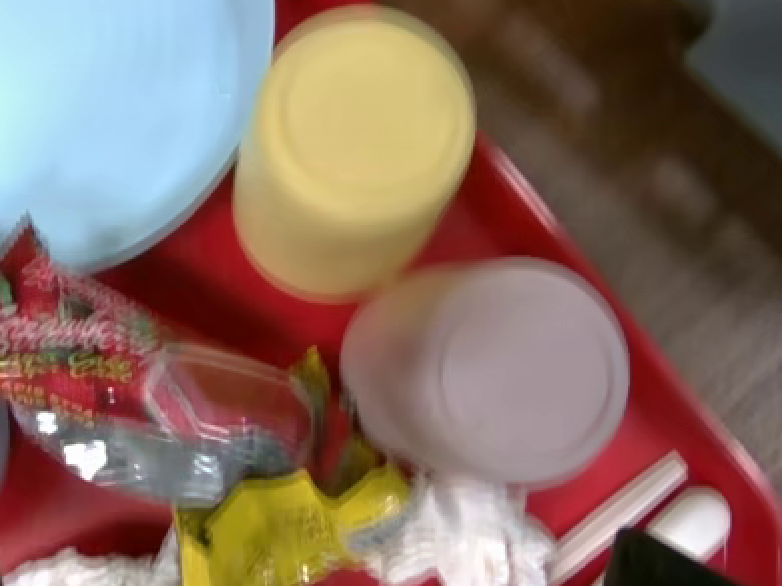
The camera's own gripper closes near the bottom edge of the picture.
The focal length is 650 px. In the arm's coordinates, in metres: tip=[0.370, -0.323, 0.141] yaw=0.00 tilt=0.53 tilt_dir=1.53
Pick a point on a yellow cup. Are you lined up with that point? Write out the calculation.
Yellow cup: at (362, 130)
Going straight down, the gripper lands at: (295, 467)
Gap right in the picture ≈ 0.015 m
Gap up in the picture ≈ 0.087 m
Picture right, in the arm's axes = (cos(yaw), sin(yaw)) = (cos(0.00), sin(0.00)) = (1.000, 0.000)
Picture up, in the arm's axes = (-sin(yaw), cos(yaw)) = (0.000, 1.000)
Move = gap right × picture right + gap up × picture up = 0.015 × (1.000, 0.000) + 0.087 × (0.000, 1.000) = (0.015, 0.087) m
New position = tip + move = (0.370, -0.323) + (0.015, 0.087) = (0.385, -0.236) m
Length of the move = √(0.015² + 0.087²) = 0.088 m
Lined up (within 0.02 m)? 0.088 ≥ 0.02, so no
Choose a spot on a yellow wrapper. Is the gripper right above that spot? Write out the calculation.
Yellow wrapper: at (264, 545)
Going straight down, the gripper lands at: (295, 467)
Gap right in the picture ≈ -0.009 m
Gap up in the picture ≈ -0.024 m
Picture right, in the arm's axes = (cos(yaw), sin(yaw)) = (cos(0.00), sin(0.00)) = (1.000, 0.000)
Picture up, in the arm's axes = (-sin(yaw), cos(yaw)) = (0.000, 1.000)
Move = gap right × picture right + gap up × picture up = -0.009 × (1.000, 0.000) + (-0.024) × (0.000, 1.000) = (-0.009, -0.024) m
New position = tip + move = (0.370, -0.323) + (-0.009, -0.024) = (0.361, -0.347) m
Length of the move = √((-0.009)² + (-0.024)²) = 0.026 m
Lined up (within 0.02 m)? 0.026 ≥ 0.02, so no
